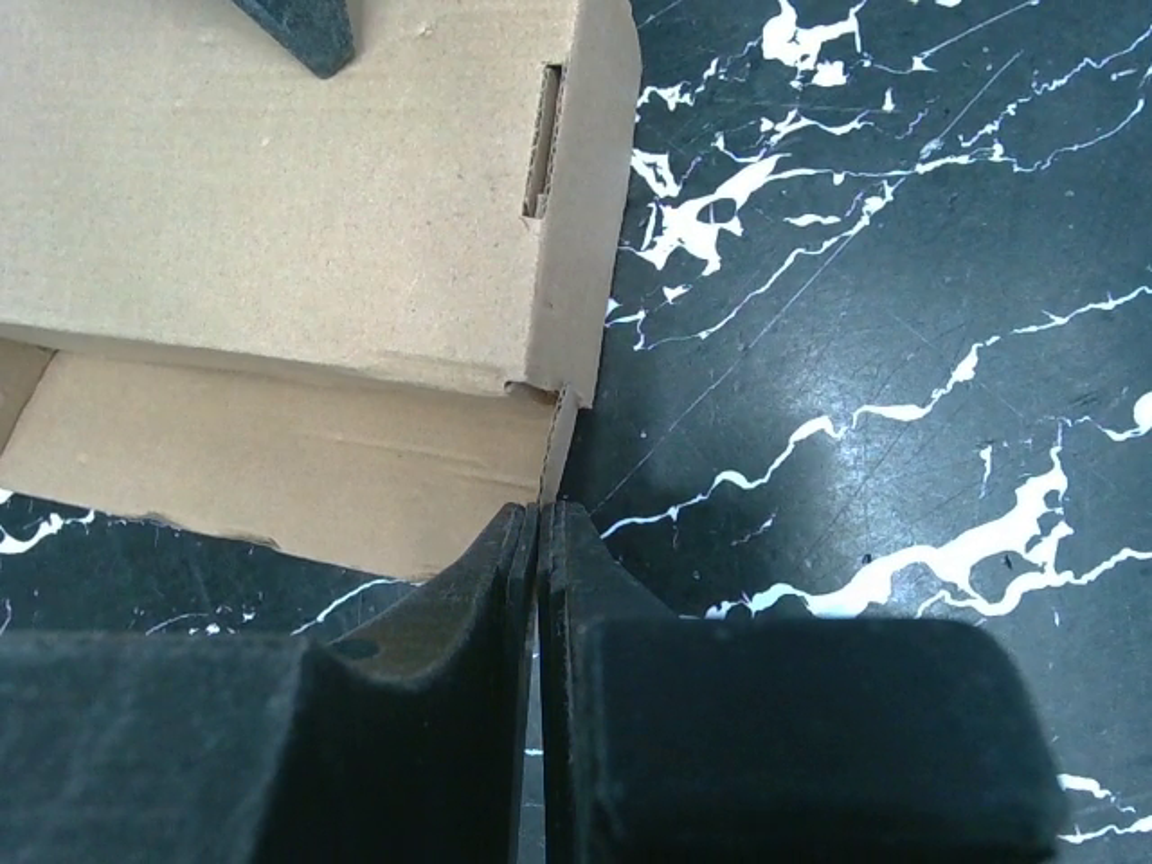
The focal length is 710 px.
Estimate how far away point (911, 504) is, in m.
0.162
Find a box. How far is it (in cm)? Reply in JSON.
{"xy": [317, 297], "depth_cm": 14.2}
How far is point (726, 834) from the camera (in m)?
0.029
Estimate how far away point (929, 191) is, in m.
0.163
